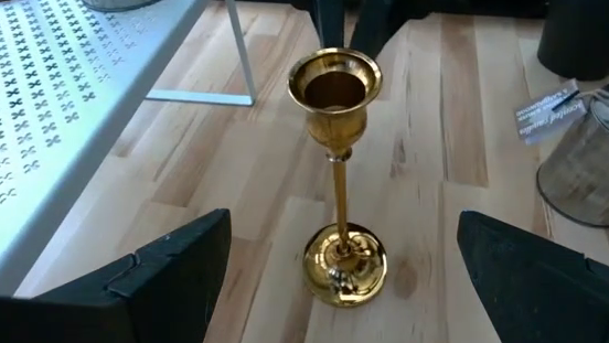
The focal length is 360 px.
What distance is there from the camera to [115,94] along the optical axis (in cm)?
19.2

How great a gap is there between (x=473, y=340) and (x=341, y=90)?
0.20 metres

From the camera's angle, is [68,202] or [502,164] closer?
[68,202]

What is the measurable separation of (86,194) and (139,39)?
7.72 inches

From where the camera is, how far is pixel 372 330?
9.90 inches

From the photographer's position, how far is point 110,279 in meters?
0.07

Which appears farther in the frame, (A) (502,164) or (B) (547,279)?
(A) (502,164)

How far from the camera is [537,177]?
0.32 m

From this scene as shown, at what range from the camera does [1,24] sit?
25.2cm

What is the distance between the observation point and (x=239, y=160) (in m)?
0.36

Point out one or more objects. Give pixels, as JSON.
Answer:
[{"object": "candlestick", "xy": [338, 179]}]

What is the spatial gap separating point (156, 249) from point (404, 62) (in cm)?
42.6

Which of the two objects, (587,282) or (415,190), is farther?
(415,190)

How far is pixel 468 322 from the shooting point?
0.25m

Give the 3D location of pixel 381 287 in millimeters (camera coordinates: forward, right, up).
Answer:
(265, 58, -87)

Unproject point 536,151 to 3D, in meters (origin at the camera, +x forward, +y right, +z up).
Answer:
(0.340, 0.227, 0.019)

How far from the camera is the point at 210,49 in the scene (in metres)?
0.49

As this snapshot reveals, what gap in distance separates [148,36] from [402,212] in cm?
23.5
